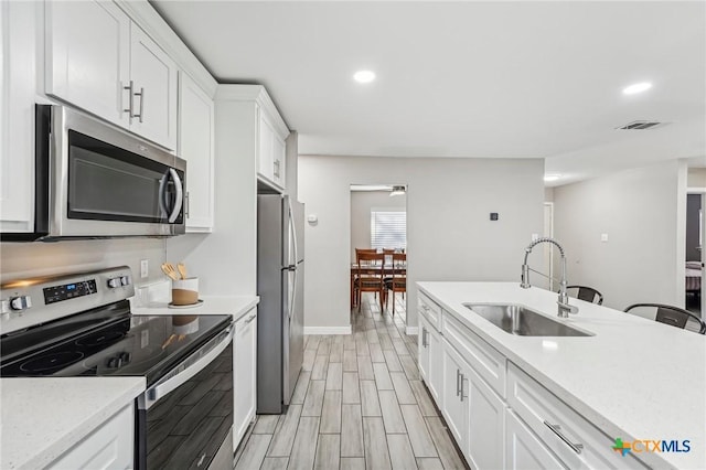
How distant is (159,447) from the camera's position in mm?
1155

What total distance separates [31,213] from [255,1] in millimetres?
1276

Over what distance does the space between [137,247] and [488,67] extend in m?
2.43

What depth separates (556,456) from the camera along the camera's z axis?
1064mm

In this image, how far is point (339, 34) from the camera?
1868 mm

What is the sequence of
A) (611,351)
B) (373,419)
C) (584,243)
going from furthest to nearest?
(584,243) → (373,419) → (611,351)

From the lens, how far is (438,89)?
8.46 feet

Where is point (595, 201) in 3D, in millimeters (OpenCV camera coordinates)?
(4646, -646, 6676)

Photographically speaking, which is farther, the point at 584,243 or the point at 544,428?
the point at 584,243

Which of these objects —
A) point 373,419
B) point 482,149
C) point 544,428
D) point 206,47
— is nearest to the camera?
point 544,428

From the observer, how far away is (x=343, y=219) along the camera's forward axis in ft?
15.3

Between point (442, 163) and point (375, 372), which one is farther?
point (442, 163)

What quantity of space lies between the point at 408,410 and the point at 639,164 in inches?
219

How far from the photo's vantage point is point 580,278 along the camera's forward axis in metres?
7.12

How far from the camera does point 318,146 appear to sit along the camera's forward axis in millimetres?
4195

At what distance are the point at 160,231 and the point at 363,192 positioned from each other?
6.91 m

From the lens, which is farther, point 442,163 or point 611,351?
point 442,163

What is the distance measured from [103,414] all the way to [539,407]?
4.28 feet

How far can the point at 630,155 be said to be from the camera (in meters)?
4.79

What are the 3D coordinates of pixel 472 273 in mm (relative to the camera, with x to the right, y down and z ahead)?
(1687, 536, 4902)

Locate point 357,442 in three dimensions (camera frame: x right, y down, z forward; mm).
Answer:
(32, 1351, 2260)

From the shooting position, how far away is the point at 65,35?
1148mm

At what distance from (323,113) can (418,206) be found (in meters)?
2.23
